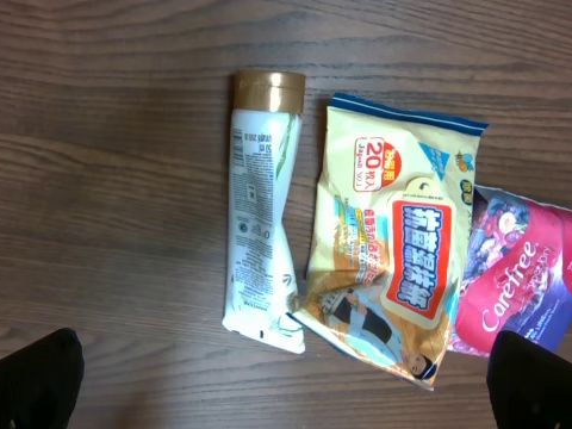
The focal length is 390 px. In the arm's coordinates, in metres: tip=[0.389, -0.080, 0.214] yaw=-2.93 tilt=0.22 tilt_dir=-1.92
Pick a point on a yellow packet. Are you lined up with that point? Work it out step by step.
Yellow packet: at (395, 185)
Spot straight below the gripper: (246, 195)
Error right in the picture ≈ 0.107 m
Error up in the picture ≈ 0.007 m
Picture right, in the arm's axes = (cos(yaw), sin(yaw)) = (cos(-2.93), sin(-2.93)) = (-0.978, -0.210)
Picture up, in the arm's axes = (-sin(yaw), cos(yaw)) = (0.210, -0.978)
Move = error right × picture right + error up × picture up = 0.107 × (-0.978, -0.210) + 0.007 × (0.210, -0.978) = (-0.103, -0.029) m
New position = tip + move = (0.389, -0.080) + (-0.103, -0.029) = (0.286, -0.109) m
Distance to move = √((-0.103)² + (-0.029)²) = 0.107 m
Lined up (within 0.02 m)? 0.107 ≥ 0.02, so no
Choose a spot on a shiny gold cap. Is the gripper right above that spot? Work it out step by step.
Shiny gold cap: at (268, 89)
Spot straight below the gripper: (246, 195)
Error right in the picture ≈ 0.015 m
Error up in the picture ≈ 0.069 m
Picture right, in the arm's axes = (cos(yaw), sin(yaw)) = (cos(-2.93), sin(-2.93)) = (-0.978, -0.210)
Picture up, in the arm's axes = (-sin(yaw), cos(yaw)) = (0.210, -0.978)
Move = error right × picture right + error up × picture up = 0.015 × (-0.978, -0.210) + 0.069 × (0.210, -0.978) = (0.000, -0.071) m
New position = tip + move = (0.389, -0.080) + (0.000, -0.071) = (0.389, -0.151) m
Distance to move = √(0.000² + (-0.071)²) = 0.071 m
Lined up (within 0.02 m)? 0.071 ≥ 0.02, so no
